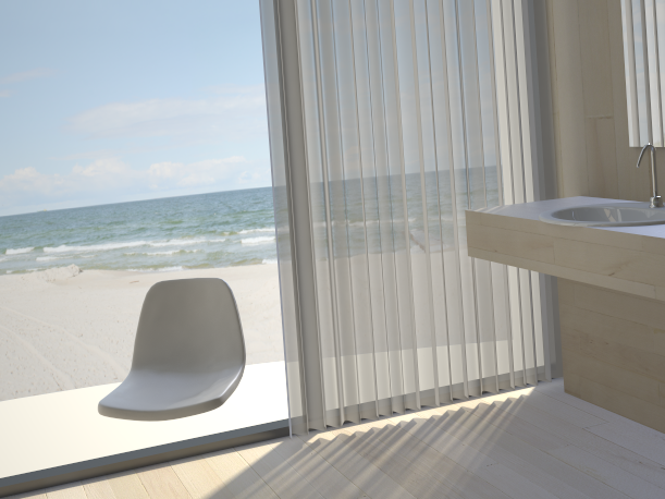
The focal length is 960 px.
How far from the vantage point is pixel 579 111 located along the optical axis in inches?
148

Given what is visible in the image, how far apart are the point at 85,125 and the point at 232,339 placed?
10.7 metres

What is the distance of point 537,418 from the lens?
361 cm

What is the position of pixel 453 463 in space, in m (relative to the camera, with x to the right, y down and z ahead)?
(0.40, 0.70, 3.26)

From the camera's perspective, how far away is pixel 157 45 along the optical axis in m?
13.3

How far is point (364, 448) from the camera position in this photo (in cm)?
348

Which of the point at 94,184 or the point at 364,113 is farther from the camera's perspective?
the point at 94,184

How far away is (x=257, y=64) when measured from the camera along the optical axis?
44.3 feet

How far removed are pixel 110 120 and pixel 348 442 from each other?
413 inches

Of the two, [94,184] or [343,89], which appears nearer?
[343,89]

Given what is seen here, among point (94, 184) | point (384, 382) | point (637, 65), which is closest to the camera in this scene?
point (637, 65)

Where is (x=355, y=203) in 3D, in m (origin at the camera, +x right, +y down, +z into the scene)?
(0.08, -0.17, 3.57)

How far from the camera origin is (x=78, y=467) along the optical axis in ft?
11.3

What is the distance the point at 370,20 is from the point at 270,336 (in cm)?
1077

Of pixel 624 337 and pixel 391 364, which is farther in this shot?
pixel 391 364

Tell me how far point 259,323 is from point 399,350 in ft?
34.2

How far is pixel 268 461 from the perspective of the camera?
11.3ft

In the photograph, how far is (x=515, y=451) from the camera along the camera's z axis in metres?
3.31

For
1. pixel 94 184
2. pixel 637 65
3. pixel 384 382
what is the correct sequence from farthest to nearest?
pixel 94 184 → pixel 384 382 → pixel 637 65

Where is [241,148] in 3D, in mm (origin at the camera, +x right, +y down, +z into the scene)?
(-1289, -1422, 13639)

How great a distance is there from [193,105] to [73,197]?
2023mm

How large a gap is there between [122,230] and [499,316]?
10263mm

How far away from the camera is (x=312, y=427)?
11.9 ft
